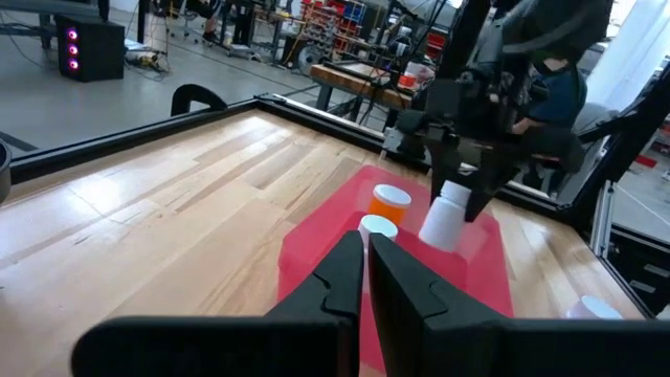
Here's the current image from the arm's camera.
Are the fingertips left or right of the white bottle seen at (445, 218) from this viewpoint?
Left
The white cap seen at (389, 194): move left or right to align with the gripper?
Left
